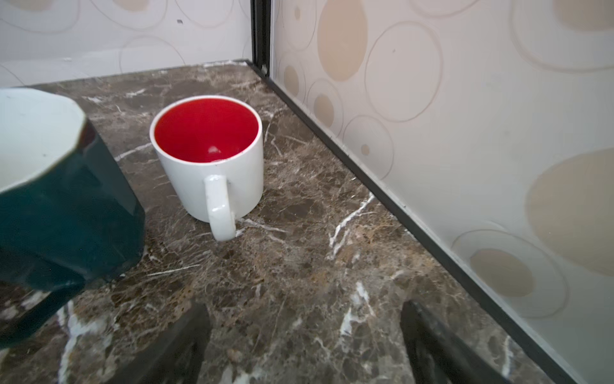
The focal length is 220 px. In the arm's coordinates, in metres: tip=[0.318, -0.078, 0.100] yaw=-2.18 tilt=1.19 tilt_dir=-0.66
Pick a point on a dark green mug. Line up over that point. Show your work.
Dark green mug: pixel (63, 213)
Where the gripper would land: (291, 345)
Error right in the image ≈ -0.116 m
Error up in the image ≈ 0.036 m
Image right, in the arm's axes = (cos(yaw), sin(yaw)) = (cos(-2.18), sin(-2.18)) = (-0.572, -0.820)
Image up, in the arm's axes = (-sin(yaw), cos(yaw)) = (0.820, -0.572)
Move = error right × image right + error up × image up = -0.116 × (-0.572, -0.820) + 0.036 × (0.820, -0.572) = (0.096, 0.075) m
Goal = tip + move = (0.318, -0.078) + (0.096, 0.075) = (0.414, -0.003) m
Length of the move = √(0.096² + 0.075²) = 0.122 m
Lined up before moving (within 0.02 m)? 0.122 ≥ 0.02, so no
